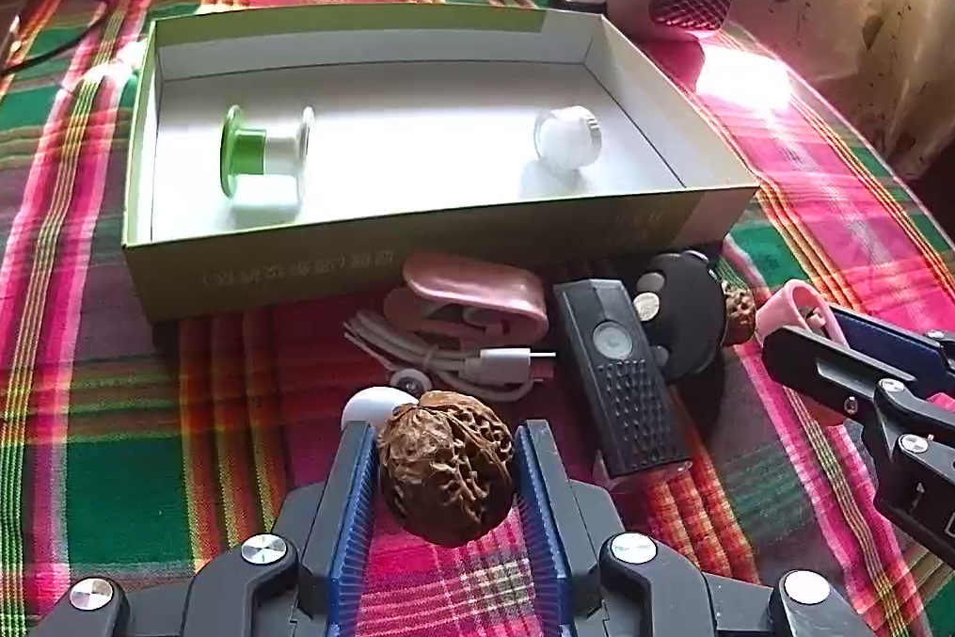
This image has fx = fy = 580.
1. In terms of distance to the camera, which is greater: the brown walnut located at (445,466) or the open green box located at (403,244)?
the open green box
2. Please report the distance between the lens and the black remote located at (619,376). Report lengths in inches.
That's 6.3 inches.
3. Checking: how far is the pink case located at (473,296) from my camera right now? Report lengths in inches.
6.6 inches from the camera.
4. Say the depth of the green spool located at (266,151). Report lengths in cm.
19.2 centimetres.
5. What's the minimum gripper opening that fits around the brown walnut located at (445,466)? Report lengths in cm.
That'd be about 2.5 centimetres.
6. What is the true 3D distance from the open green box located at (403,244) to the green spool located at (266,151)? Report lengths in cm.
It comes to 6.2 centimetres.
